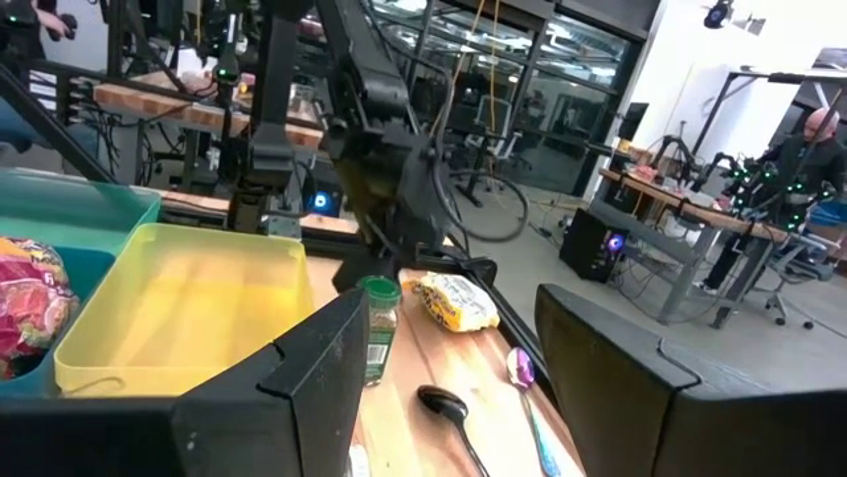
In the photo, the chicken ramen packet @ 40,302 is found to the left of the gripper.
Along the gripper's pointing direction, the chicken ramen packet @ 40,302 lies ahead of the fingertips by 17.5 cm.
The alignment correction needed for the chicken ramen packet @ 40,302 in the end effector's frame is 28.6 cm left and 9.7 cm down.
